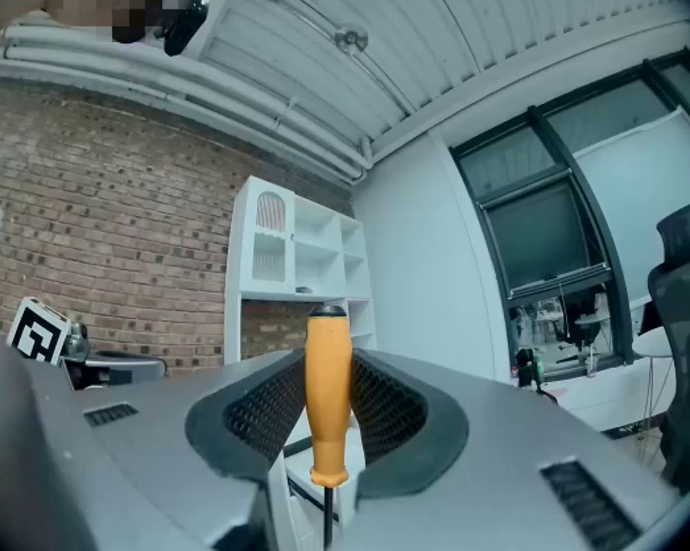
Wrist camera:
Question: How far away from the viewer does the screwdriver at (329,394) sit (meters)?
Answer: 0.10 m.

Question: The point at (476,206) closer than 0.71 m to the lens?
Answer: No.

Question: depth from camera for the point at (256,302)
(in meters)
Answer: 1.18 m.

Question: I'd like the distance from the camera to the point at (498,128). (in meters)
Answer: 1.37 m.

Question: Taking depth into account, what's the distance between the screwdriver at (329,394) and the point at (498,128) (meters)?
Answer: 2.44 m.

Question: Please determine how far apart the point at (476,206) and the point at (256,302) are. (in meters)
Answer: 1.89 m.

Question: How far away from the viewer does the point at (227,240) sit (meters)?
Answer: 1.11 m.

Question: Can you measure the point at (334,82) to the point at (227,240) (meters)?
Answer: 1.55 m.

